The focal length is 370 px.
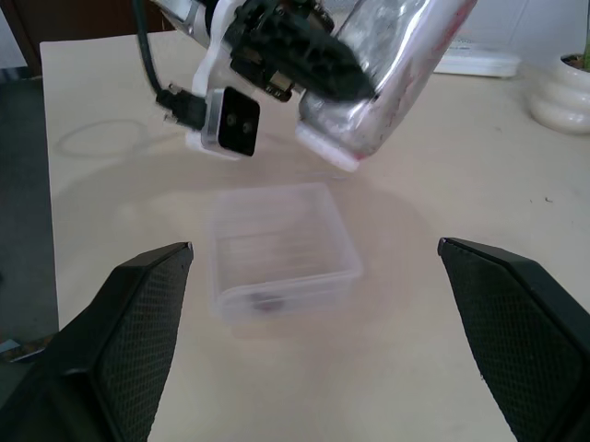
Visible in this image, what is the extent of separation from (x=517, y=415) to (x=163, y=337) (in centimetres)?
7.3

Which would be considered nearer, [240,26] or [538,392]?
[538,392]

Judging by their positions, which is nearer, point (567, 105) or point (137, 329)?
point (137, 329)

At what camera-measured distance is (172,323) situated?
0.087m

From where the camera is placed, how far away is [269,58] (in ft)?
0.697

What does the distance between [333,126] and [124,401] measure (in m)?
0.185

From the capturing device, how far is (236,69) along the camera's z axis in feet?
0.763

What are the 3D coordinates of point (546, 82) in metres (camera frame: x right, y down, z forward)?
(0.370, -0.196, 0.519)

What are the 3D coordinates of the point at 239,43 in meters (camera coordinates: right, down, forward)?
(-0.029, -0.103, 0.214)

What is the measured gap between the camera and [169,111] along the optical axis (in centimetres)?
23.7

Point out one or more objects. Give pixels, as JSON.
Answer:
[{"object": "box", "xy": [281, 243]}]

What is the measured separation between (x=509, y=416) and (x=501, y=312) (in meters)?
0.020

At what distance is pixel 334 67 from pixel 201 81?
9.0cm

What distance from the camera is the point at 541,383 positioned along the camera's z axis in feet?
0.207

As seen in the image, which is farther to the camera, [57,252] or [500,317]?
[57,252]

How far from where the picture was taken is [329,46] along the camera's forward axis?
0.646 ft

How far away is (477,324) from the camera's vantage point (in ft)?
0.272

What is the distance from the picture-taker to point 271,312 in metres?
0.273
